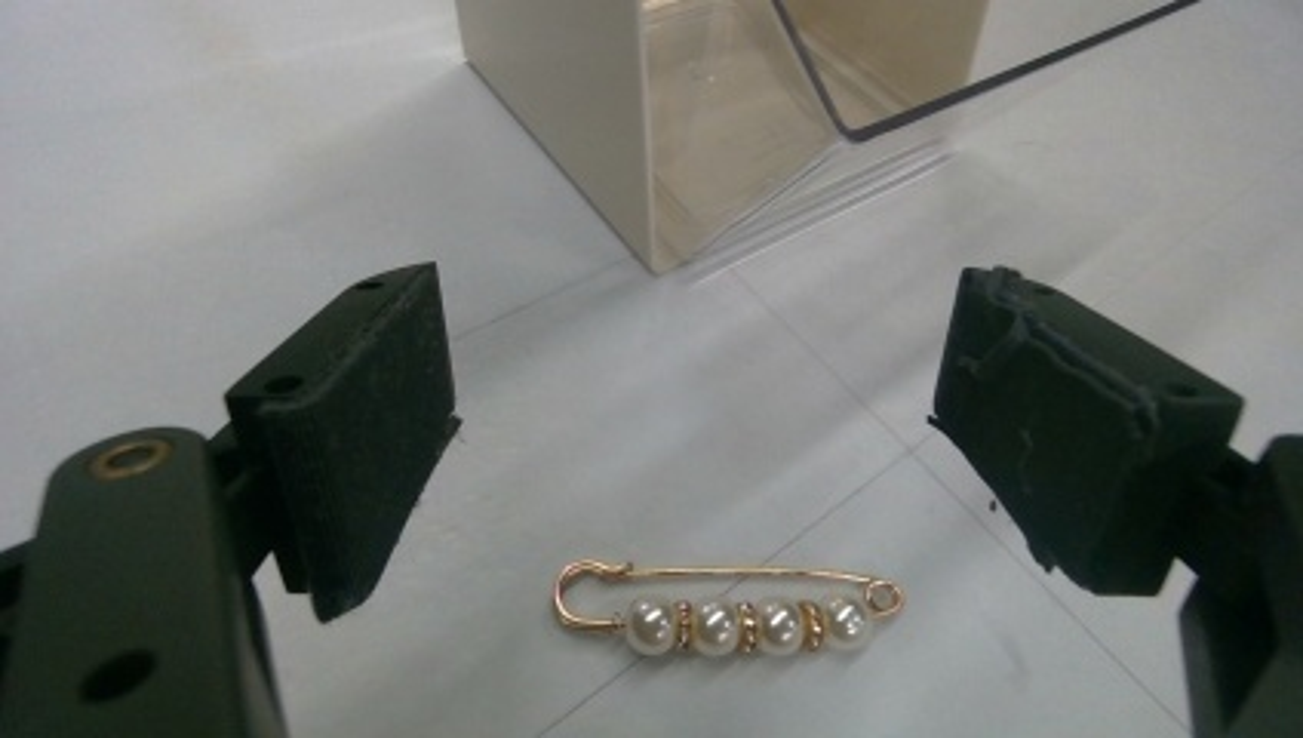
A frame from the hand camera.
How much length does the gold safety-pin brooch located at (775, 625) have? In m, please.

0.07

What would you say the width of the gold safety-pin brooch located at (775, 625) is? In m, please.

0.02

